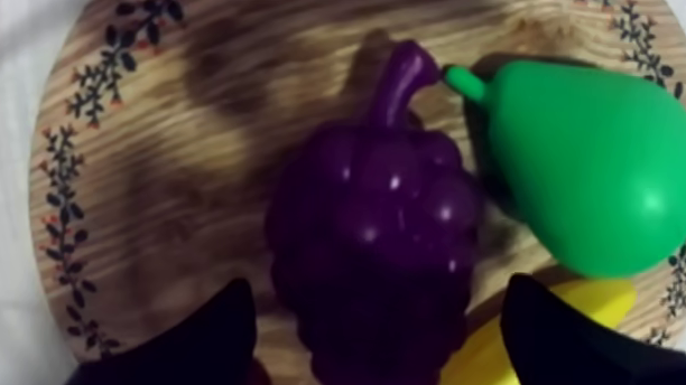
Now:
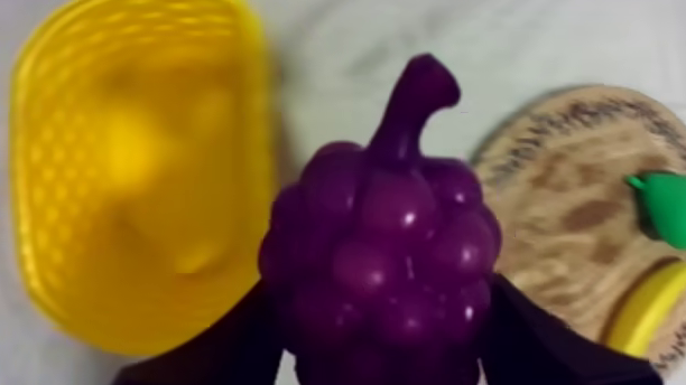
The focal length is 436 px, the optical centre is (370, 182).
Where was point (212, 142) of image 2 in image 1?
out of view
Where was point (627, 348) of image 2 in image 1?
out of view
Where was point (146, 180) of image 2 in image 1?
out of view
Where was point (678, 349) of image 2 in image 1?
out of view
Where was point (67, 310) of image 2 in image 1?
out of view
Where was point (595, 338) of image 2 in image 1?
out of view
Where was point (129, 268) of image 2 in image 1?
out of view
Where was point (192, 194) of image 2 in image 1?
out of view
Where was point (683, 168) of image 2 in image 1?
hidden
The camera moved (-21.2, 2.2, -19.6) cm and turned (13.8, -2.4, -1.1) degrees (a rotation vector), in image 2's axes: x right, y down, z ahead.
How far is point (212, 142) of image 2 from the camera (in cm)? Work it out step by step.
Match in image 1: out of view, so can't triangulate
Depth ≈ 33.1 cm
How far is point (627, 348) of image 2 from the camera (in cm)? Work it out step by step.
Match in image 1: out of view, so can't triangulate
Depth ≈ 33.2 cm
